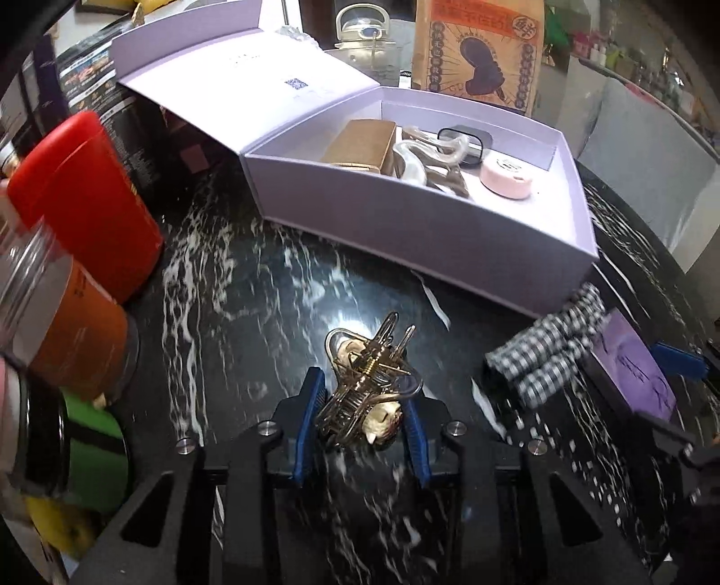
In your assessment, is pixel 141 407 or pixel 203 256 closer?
pixel 141 407

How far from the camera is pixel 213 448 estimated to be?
0.070 metres

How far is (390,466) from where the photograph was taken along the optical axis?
106mm

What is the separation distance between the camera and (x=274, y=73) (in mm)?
192

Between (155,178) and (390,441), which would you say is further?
(155,178)

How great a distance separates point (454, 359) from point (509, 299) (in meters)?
0.050

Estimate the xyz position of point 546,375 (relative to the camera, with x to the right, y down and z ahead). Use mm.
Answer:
(88, 33, 104)

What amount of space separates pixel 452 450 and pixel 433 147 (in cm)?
20.0

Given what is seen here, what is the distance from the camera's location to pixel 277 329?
148 millimetres

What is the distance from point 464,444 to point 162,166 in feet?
1.161

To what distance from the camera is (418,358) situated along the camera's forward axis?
13.4 centimetres

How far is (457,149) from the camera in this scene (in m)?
0.170

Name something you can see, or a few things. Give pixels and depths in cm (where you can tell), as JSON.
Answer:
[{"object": "pink round case", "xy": [506, 177], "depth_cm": 18.6}, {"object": "gold carton", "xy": [360, 146], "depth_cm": 18.2}, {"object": "open lilac box", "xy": [418, 225], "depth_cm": 13.8}, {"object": "gold wire hair clip", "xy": [366, 387]}, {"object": "orange jar", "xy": [67, 324]}, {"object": "red canister", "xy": [85, 202]}]

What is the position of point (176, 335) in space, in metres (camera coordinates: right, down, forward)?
(-0.118, 0.020, 0.149)

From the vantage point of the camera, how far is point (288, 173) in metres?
0.153

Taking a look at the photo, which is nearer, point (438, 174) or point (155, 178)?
point (438, 174)

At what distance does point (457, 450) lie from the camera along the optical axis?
0.068 metres

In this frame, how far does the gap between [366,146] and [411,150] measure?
3.5cm
